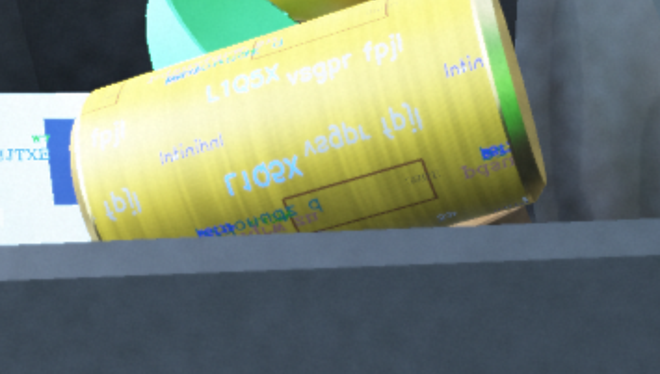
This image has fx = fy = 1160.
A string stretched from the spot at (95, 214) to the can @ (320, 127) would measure 6.7cm.
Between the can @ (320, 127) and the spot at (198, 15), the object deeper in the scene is the spot at (198, 15).
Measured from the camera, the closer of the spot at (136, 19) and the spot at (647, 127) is the spot at (647, 127).
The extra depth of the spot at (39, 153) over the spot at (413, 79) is 13.2cm.
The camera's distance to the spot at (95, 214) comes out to 31.4cm.
